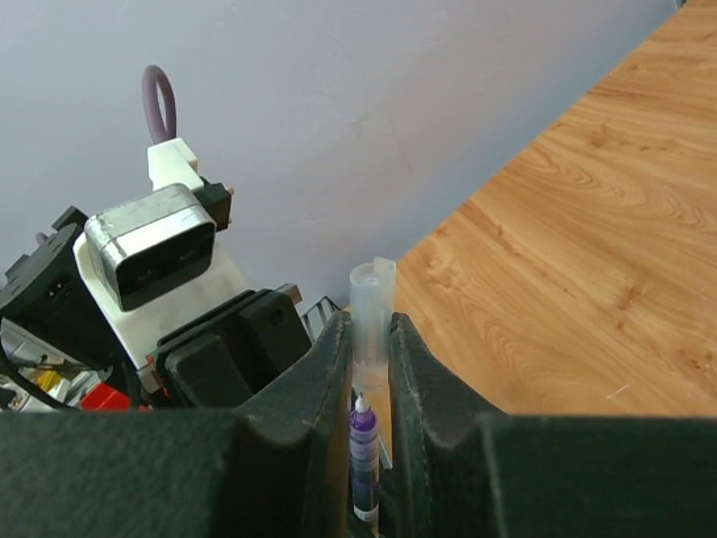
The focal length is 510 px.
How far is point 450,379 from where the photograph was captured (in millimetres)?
95

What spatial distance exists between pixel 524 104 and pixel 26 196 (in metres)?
0.704

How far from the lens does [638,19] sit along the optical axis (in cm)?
75.1

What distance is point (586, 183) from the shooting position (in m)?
0.599

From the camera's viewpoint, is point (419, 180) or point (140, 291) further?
point (419, 180)

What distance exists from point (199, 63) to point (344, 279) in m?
0.376

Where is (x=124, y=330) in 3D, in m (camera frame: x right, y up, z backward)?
(-0.095, -0.025, -0.211)

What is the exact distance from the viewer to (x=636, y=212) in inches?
20.54

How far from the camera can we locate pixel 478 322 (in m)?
0.573

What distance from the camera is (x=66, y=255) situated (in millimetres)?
248

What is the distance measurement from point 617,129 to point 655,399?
1.217ft

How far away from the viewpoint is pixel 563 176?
2.080ft

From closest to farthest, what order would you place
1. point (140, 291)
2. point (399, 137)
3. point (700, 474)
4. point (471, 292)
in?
1. point (700, 474)
2. point (140, 291)
3. point (471, 292)
4. point (399, 137)

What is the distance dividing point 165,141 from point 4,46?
516 mm

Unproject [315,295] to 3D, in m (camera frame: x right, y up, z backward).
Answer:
(-0.069, -0.042, -0.827)

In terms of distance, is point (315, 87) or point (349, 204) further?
point (349, 204)

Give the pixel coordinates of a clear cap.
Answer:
(375, 290)

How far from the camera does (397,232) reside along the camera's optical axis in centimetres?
81.3
